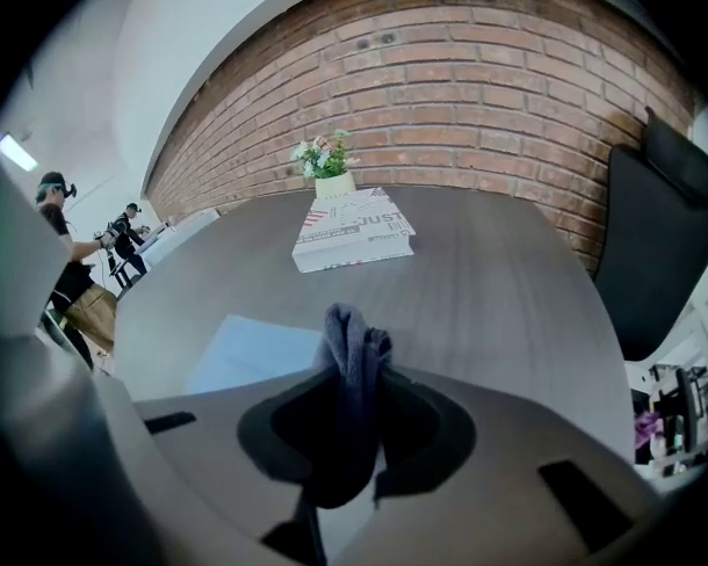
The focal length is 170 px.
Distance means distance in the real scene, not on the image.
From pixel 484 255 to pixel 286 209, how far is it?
0.54 meters

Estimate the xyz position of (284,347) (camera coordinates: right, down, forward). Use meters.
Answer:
(-0.067, 0.063, 0.158)

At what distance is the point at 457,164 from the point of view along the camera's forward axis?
0.39m

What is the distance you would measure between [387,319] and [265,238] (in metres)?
0.35

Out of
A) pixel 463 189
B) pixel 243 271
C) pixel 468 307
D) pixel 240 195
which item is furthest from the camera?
pixel 240 195

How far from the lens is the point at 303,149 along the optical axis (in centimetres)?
32.6

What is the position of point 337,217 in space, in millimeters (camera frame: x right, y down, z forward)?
(-30, -116, 297)

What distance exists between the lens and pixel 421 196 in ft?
1.34

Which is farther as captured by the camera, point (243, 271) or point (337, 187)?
point (337, 187)

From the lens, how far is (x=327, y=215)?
12.37 inches

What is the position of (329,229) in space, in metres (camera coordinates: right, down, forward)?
(-0.040, -0.086, 0.268)

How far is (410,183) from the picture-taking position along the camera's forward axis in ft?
1.59

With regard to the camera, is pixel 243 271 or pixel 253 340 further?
pixel 243 271

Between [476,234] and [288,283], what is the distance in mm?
318

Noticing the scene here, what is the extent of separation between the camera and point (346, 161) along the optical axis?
393mm

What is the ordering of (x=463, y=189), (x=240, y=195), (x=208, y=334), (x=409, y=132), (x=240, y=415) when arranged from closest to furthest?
(x=240, y=415) → (x=208, y=334) → (x=409, y=132) → (x=463, y=189) → (x=240, y=195)

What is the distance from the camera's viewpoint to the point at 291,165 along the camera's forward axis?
0.60 meters

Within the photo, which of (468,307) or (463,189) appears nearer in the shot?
(468,307)

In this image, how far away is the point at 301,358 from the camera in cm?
14.7

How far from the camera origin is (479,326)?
14.9cm

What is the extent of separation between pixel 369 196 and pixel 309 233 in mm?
175

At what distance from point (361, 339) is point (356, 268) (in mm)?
154

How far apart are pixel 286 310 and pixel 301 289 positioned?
37mm
